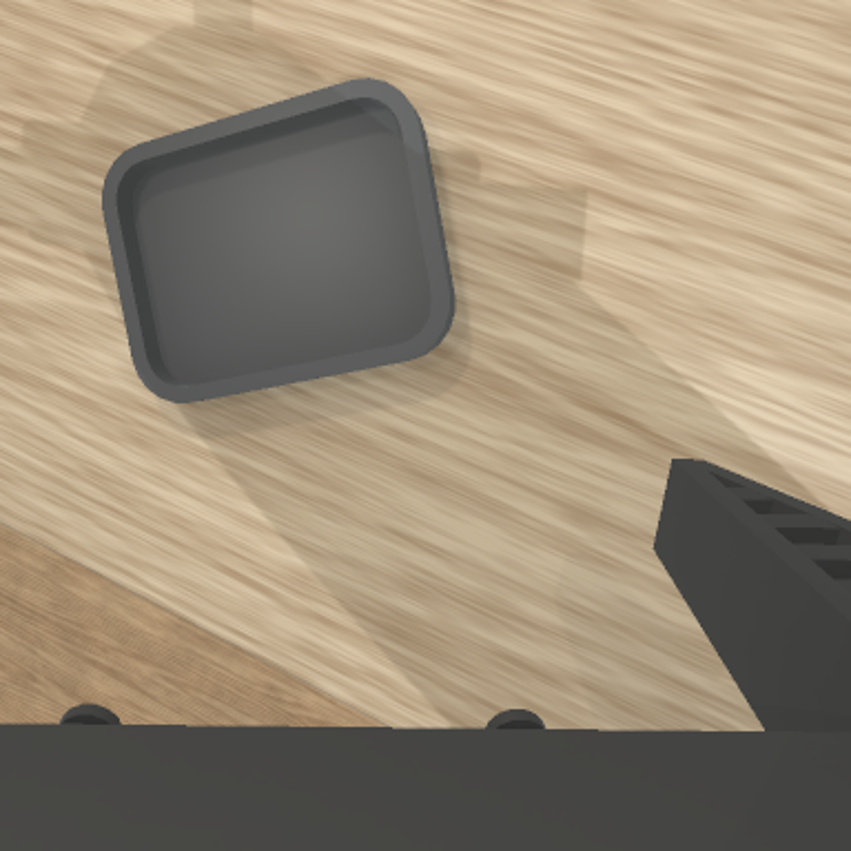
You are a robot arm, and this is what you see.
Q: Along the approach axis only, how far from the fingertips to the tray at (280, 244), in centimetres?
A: 22.9cm.
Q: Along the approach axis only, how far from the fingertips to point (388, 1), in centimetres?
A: 24.7cm.
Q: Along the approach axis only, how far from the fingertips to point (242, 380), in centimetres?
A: 20.4cm.
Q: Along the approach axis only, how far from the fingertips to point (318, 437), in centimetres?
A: 20.4cm.
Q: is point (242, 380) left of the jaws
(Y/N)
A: Y.
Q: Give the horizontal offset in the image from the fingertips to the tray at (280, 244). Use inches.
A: Left by 0.5in.
